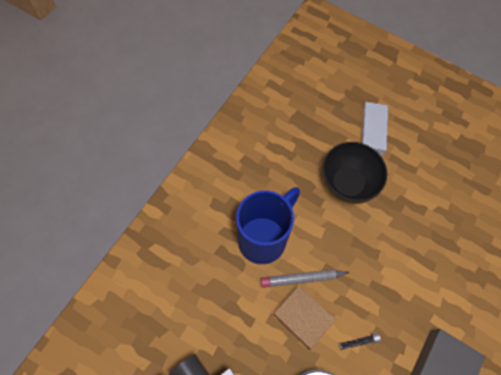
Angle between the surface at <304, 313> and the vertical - 90 deg
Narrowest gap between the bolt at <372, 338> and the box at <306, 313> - 1 inch
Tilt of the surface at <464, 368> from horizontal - 0 deg
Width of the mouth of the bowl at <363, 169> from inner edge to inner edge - 4 inches
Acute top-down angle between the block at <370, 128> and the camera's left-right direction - 81 deg
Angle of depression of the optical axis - 67 deg
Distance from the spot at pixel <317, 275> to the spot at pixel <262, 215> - 4 inches
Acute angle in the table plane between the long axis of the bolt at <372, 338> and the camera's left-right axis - 11 deg
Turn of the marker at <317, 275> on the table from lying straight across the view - 6 deg
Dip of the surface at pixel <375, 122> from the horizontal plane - 0 deg
